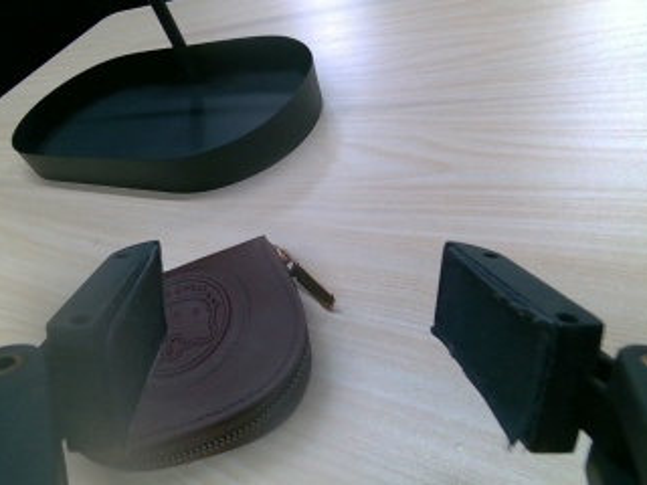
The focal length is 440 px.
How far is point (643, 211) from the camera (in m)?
0.18
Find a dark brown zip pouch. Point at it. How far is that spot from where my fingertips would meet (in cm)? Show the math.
Where the fingertips would meet: at (296, 267), depth ≈ 11.2 cm
Dark brown zip pouch: at (178, 346), depth ≈ 17.7 cm
Ahead = object depth - fingertip depth = 17.7 - 11.2 = 6.5 cm
Right of the fingertips ≈ -4.2 cm
Down from the fingertips ≈ 3.6 cm
Distance = sqrt(ahead^2 + right^2 + down^2) = sqrt(6.5^2 + (-4.2)^2 + 3.6^2) = 8.5 cm
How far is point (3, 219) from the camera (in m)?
0.36
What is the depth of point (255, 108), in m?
0.34
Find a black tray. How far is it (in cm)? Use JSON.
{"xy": [138, 126], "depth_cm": 38.8}
